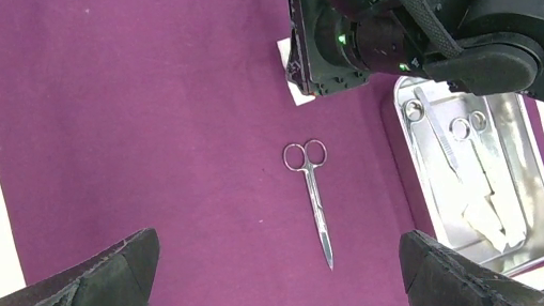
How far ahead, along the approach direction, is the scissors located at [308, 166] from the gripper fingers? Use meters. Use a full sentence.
In the pointing direction, the distance still to close between the jaws and the scissors located at [308, 166] is 0.224 m.
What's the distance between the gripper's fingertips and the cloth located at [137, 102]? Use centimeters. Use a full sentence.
The cloth located at [137, 102] lies roughly 31.2 cm from the fingertips.
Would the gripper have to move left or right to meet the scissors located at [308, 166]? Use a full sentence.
To reach the scissors located at [308, 166], the hand has to go right.
